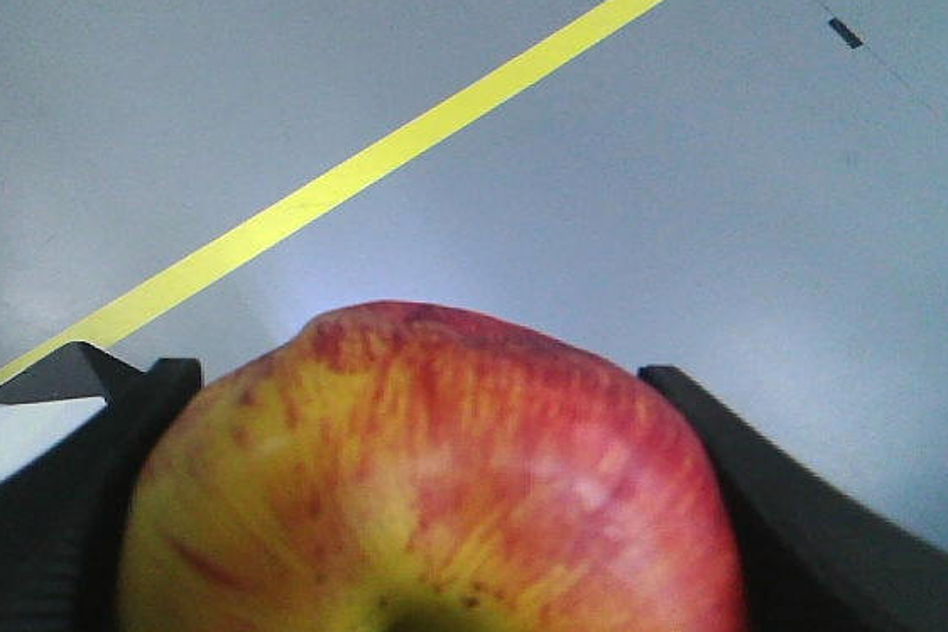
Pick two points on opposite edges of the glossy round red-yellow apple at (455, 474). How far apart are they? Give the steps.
Real size ~ 6.4 cm
Edge pixels: (141, 474), (713, 474)
Size in the image = 713 - 141 = 572 px
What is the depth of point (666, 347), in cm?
114.9
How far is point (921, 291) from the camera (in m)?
1.201
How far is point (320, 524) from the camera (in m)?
0.078
